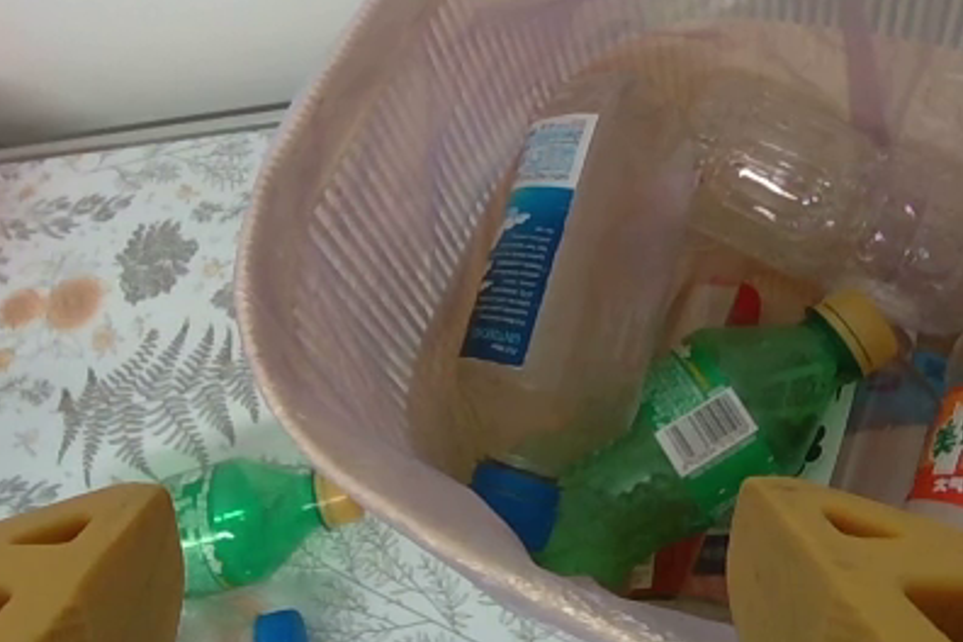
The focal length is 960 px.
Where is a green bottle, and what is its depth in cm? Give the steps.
Position in the image: (730, 412)
Endpoints: (555, 527), (880, 314)
Size in pixels = √((880 - 555)² + (527 - 314)²) = 389 px
Actual size ≈ 14.0 cm
Distance = focal length × actual size / size in pixels = 960 × 14.0 / 389 = 34.6 cm
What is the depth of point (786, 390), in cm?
33.9
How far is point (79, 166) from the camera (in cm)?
69.9
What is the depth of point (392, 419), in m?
0.275
